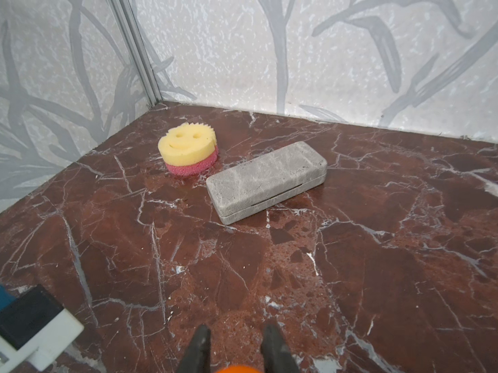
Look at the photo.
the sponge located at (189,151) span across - 93 mm
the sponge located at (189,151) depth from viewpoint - 368 mm
